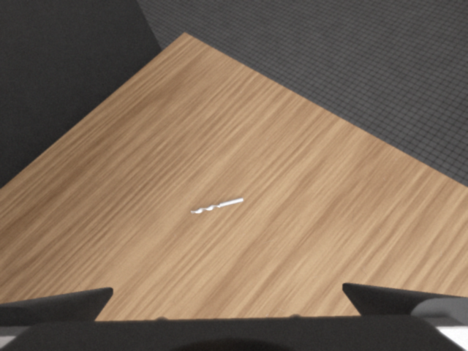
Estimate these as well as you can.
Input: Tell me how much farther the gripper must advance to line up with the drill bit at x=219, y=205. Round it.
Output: About 29 centimeters, forward only.
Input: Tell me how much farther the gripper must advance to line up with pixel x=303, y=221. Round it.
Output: About 26 centimeters, forward only.
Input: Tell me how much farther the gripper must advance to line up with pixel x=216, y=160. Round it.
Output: About 33 centimeters, forward only.
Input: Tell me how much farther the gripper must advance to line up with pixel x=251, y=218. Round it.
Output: About 28 centimeters, forward only.
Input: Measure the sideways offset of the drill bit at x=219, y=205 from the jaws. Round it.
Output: Close to 1 centimeter to the left.
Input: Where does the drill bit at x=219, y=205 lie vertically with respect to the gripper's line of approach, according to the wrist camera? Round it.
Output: I'd say 1 centimeter up.
